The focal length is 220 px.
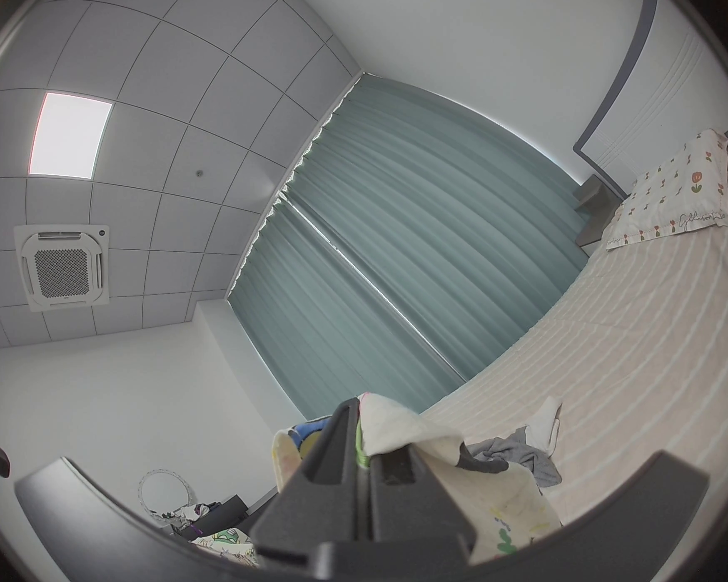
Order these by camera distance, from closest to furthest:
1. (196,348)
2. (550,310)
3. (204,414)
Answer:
1. (550,310)
2. (204,414)
3. (196,348)

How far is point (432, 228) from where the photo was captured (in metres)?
1.537

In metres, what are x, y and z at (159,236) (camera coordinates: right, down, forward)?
(-1.904, -0.511, 1.484)

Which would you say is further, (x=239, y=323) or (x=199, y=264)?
(x=239, y=323)

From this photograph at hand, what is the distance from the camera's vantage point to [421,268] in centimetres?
159.8

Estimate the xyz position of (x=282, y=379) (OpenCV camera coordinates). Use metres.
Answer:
(-0.948, 1.040, 2.335)

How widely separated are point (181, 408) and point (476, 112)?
12.719ft

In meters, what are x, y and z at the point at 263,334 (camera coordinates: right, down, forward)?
(-1.220, 0.536, 2.438)

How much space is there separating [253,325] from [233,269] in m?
0.778

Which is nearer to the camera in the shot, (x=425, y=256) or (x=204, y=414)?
(x=425, y=256)

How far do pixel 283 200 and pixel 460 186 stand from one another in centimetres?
178.9

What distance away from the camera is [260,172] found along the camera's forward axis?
1.869 m

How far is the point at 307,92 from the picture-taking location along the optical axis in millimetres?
1519

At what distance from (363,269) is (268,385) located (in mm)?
1747

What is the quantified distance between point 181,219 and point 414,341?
2.357 metres

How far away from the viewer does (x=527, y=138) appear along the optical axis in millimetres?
1108

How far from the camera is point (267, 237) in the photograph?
2325mm

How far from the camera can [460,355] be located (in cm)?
149.5

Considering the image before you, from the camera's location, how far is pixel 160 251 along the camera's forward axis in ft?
5.172

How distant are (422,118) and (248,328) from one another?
2986mm

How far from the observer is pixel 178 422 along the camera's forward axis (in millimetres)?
1529

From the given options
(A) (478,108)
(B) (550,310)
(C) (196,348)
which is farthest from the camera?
(C) (196,348)

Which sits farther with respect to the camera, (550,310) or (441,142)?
(441,142)
